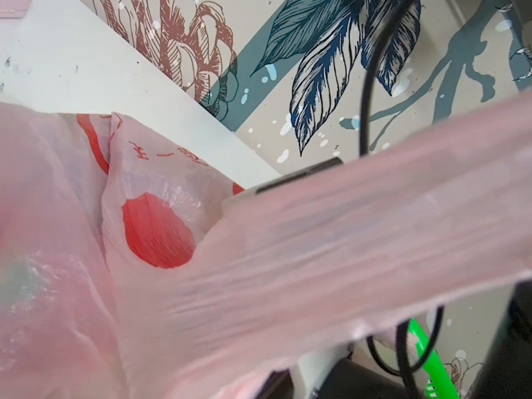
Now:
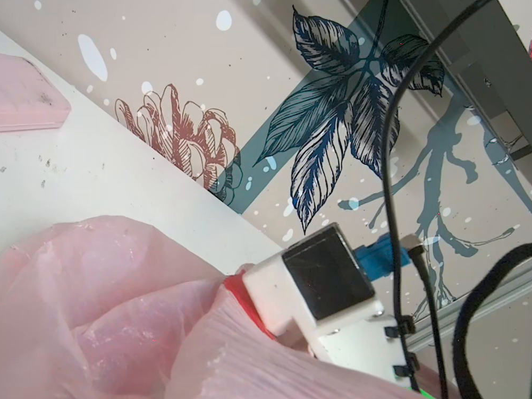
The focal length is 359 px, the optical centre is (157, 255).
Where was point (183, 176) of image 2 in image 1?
[172, 85]
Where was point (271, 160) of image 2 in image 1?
[272, 69]
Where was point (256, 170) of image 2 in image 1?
[254, 81]
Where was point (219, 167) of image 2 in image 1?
[212, 75]
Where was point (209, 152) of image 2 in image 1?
[202, 57]
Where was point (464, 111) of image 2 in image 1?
[495, 13]
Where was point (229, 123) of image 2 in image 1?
[226, 21]
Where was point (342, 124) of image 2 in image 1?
[354, 25]
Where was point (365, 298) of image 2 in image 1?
moved
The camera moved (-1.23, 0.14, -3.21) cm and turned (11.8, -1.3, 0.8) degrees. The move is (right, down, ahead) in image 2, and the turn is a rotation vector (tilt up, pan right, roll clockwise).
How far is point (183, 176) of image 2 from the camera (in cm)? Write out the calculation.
Same point in image 1: (172, 85)
Lens distortion: small, but non-square pixels can throw off triangulation
Depth ~ 62.6 cm
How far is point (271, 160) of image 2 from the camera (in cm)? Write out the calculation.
Same point in image 1: (272, 69)
Lens distortion: small, but non-square pixels can throw off triangulation
Depth ~ 64.8 cm
